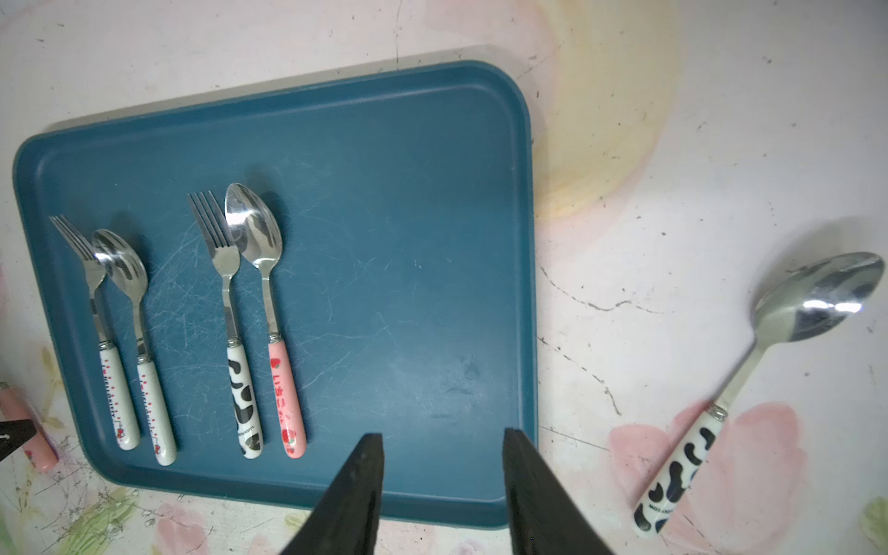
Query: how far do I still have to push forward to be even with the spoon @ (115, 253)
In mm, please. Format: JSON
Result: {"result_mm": 145}
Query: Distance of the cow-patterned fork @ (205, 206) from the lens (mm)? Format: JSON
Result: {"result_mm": 218}
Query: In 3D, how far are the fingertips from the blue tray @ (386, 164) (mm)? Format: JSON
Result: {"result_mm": 154}
